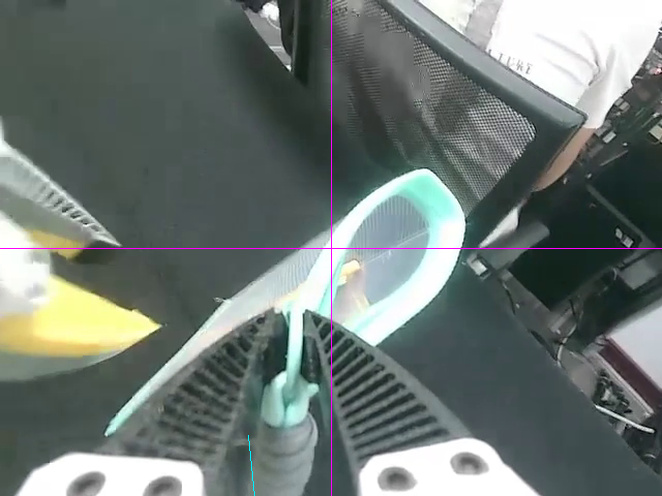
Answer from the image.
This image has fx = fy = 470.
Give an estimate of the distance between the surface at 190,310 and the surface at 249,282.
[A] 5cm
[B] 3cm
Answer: A
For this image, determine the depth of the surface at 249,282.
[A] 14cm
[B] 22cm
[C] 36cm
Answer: C
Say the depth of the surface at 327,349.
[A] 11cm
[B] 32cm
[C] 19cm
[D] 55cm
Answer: A
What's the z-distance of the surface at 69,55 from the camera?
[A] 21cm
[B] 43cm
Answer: B
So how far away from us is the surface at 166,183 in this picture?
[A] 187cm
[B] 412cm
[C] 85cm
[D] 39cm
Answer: D
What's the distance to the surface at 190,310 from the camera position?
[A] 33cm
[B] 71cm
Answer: A
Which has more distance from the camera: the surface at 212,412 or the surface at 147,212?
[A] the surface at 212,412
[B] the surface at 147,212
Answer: B
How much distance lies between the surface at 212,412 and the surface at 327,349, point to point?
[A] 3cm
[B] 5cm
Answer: A
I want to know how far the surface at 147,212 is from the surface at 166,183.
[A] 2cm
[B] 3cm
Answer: B
